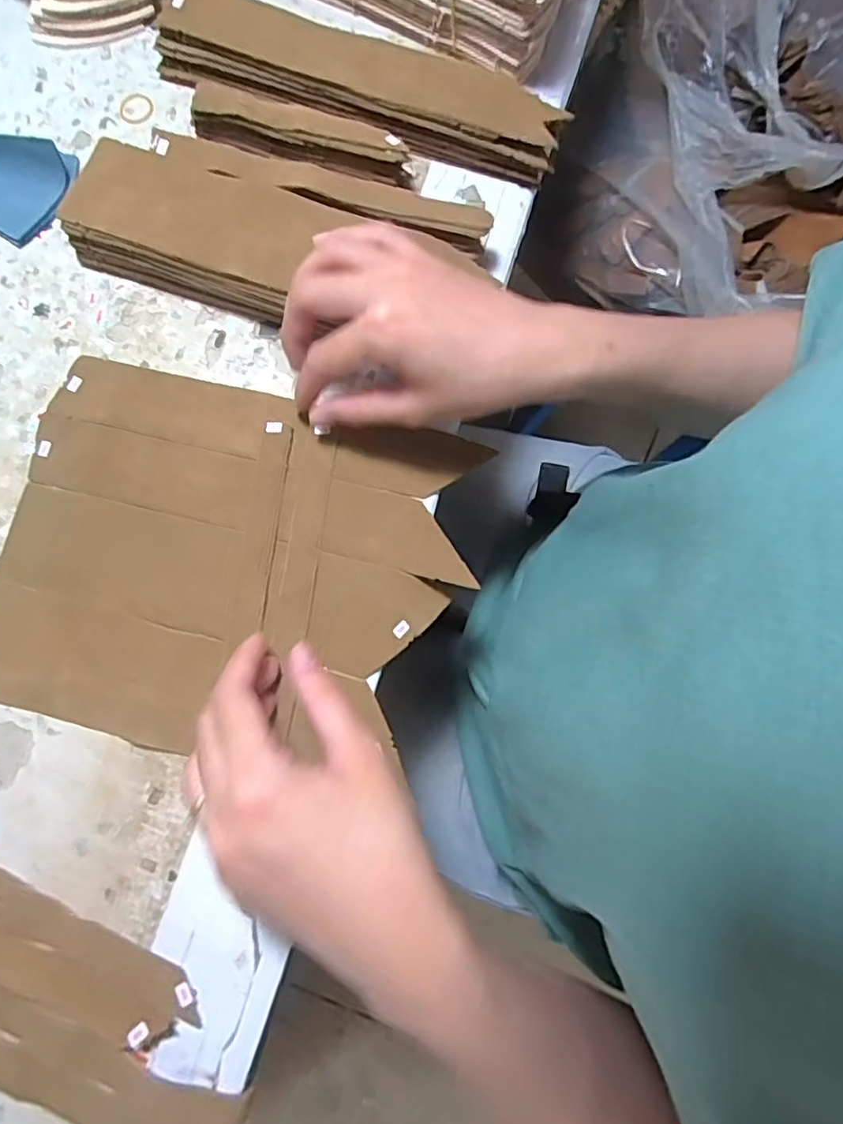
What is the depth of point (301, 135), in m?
0.346
